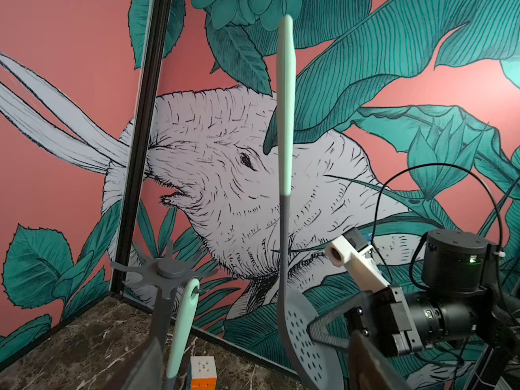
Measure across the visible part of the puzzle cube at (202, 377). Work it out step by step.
True span ≈ 6.3 cm
Edges: (186, 376), (216, 379)
Span in pixels = √((216 - 186)² + (379 - 376)²) = 30 px
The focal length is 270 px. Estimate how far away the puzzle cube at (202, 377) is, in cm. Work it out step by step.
Distance from the camera = focal length · true span / span in pixels = 270 · 6.3 / 30 = 56.7 cm
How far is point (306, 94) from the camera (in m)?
0.650
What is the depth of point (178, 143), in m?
0.761
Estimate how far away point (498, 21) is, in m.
0.539
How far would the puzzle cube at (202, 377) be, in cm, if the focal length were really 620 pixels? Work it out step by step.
Distance from the camera = focal length · true span / span in pixels = 620 · 6.3 / 30 = 130.2 cm
